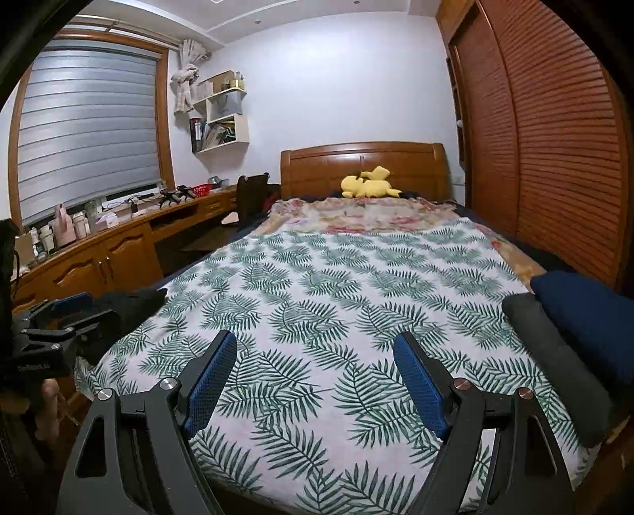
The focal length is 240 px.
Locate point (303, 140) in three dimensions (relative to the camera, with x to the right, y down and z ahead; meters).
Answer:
(-0.083, -1.122, 1.971)

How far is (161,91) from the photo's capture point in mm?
1454

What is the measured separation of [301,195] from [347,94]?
3.230ft

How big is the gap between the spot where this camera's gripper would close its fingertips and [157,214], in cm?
161.2

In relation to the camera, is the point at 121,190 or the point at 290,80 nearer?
the point at 121,190

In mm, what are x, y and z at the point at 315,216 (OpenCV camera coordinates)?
(14, -348, 1577)

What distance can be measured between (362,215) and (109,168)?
1.784m

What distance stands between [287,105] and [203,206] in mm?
1150

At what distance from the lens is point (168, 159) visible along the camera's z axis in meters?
1.729

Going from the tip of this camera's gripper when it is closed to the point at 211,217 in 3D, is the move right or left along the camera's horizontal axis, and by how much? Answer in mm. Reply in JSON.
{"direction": "left", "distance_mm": 778}

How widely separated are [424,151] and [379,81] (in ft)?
2.382

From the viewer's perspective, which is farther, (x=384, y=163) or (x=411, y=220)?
(x=384, y=163)

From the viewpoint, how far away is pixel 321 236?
1.094 metres

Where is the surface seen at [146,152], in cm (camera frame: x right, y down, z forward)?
(-132.0, -94.0, 150.4)

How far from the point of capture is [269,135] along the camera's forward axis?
2.009 metres

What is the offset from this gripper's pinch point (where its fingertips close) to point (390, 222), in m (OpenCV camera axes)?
(0.408, -0.297, 1.154)

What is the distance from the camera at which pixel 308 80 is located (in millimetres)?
1739

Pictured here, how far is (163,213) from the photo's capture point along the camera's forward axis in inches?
54.64

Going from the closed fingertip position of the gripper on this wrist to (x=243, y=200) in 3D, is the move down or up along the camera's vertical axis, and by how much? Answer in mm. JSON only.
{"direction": "up", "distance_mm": 486}

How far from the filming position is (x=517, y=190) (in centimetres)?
77.9

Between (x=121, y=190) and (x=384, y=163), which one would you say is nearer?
(x=121, y=190)

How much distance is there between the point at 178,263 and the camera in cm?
158.7

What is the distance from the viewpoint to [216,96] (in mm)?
1766

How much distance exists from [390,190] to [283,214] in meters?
0.794

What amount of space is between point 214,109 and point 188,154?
48.7 cm
